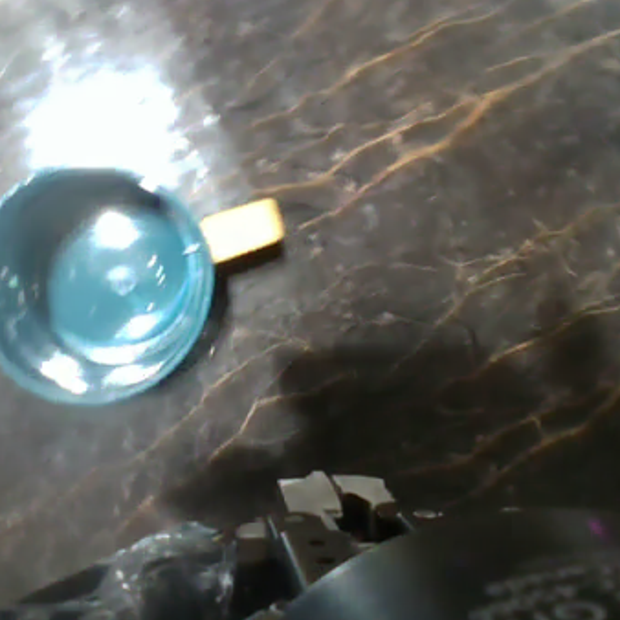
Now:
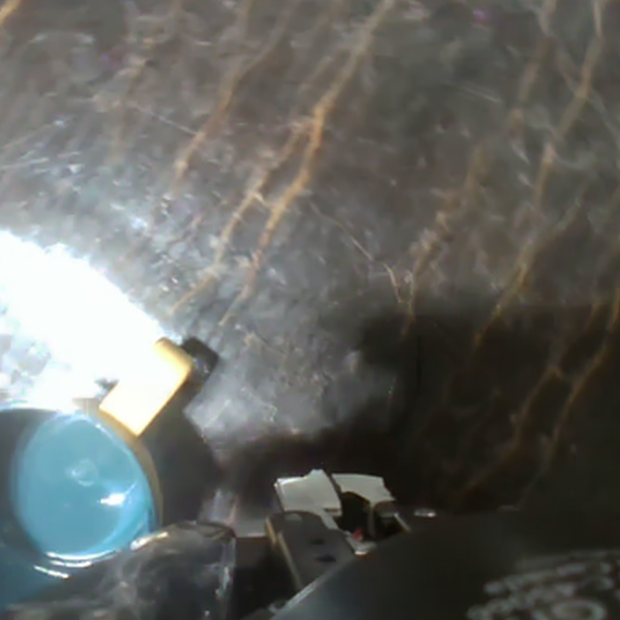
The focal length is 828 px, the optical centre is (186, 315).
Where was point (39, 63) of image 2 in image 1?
out of view
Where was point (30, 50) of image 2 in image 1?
out of view
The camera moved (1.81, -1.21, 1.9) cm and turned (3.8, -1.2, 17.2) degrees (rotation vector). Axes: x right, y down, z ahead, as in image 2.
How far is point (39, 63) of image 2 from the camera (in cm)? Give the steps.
Same point in image 1: out of view, so can't triangulate
Depth ≈ 35.9 cm
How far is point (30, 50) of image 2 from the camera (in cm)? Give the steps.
Same point in image 1: out of view, so can't triangulate
Depth ≈ 35.9 cm
